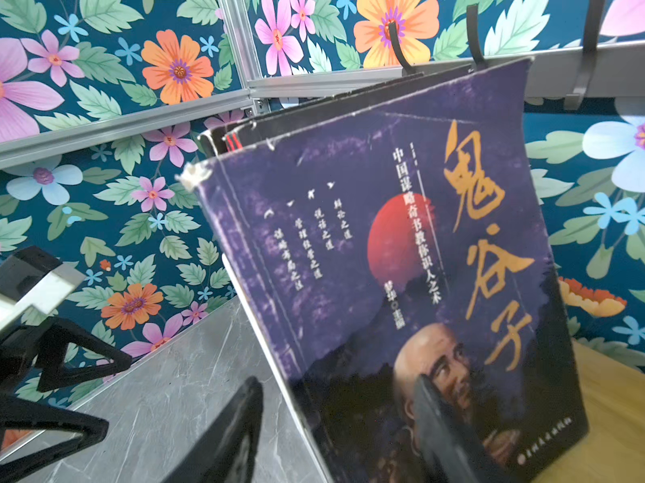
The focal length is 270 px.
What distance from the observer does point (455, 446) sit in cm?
6.3

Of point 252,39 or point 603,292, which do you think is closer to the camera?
point 603,292

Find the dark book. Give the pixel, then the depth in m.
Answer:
(369, 251), 0.123 m

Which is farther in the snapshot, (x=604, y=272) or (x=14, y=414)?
(x=604, y=272)

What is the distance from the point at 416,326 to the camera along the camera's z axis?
0.134 m

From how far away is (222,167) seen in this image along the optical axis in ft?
0.316

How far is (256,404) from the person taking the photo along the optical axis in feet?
0.280

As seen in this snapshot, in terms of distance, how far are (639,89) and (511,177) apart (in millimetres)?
140

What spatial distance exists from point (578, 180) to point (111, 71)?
656 mm

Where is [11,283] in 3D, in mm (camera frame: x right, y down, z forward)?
(-239, 30, 222)

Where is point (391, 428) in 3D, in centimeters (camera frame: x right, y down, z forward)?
(3.4, 8.5, 13.3)

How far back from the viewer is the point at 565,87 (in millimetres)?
203

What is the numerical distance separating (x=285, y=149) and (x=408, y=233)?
0.220 ft

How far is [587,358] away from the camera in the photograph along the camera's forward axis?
209mm

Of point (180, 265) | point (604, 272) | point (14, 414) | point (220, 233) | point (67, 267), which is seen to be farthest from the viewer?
point (180, 265)

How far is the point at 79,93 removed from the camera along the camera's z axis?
1.433 feet

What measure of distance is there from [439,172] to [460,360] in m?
0.093

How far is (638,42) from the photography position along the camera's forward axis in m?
0.187
